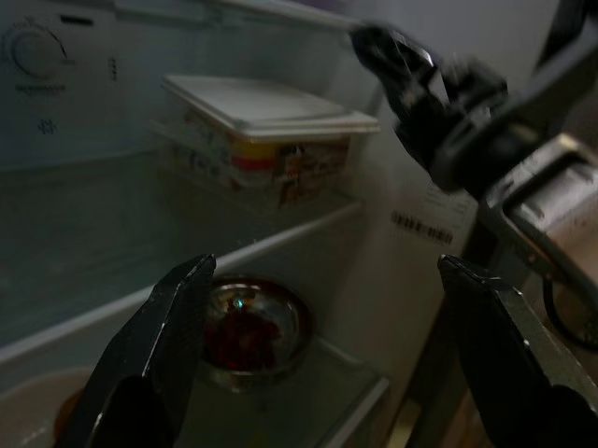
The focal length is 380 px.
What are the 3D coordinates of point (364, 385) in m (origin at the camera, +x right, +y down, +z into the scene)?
(0.083, 0.215, 0.496)

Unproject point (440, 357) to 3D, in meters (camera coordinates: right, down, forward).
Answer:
(0.173, 0.170, 0.470)

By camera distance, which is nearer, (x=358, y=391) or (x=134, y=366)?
(x=134, y=366)

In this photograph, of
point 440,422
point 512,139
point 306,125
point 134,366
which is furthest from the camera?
point 440,422

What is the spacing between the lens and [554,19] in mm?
327

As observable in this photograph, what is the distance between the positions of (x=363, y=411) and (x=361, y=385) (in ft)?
0.168

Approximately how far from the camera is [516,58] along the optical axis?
1.140 feet

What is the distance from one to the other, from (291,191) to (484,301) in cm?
32.5

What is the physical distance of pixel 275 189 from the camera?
14.93 inches

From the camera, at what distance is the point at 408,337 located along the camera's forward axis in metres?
0.483

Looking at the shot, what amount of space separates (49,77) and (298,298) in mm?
386

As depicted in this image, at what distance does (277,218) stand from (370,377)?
0.262 m

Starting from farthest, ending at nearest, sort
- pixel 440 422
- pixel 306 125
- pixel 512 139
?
1. pixel 440 422
2. pixel 306 125
3. pixel 512 139

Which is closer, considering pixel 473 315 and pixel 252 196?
pixel 473 315

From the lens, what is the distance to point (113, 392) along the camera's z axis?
0.061 meters

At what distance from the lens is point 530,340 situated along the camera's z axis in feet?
0.233

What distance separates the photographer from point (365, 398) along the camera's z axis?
0.468 m

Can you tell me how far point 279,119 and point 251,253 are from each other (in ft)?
0.420

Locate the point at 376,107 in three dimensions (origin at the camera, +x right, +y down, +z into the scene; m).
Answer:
(0.085, -0.130, 0.431)

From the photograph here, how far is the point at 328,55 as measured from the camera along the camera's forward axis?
450 mm

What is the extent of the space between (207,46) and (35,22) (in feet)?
0.650

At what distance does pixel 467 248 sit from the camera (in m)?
0.416
